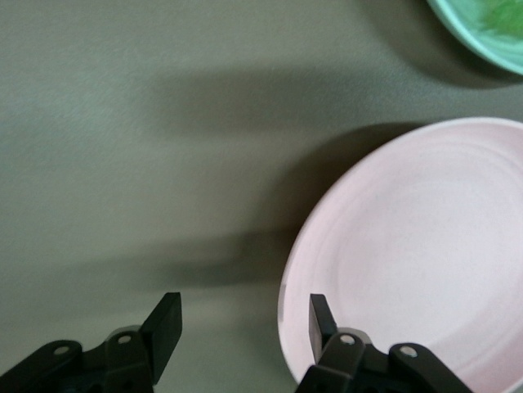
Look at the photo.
Prompt: How far off are the gripper fingertips from the pink plate located at <425, 255>?
1. 0.128m 2. 0.029m 3. 0.013m 4. 0.060m
Response: 1

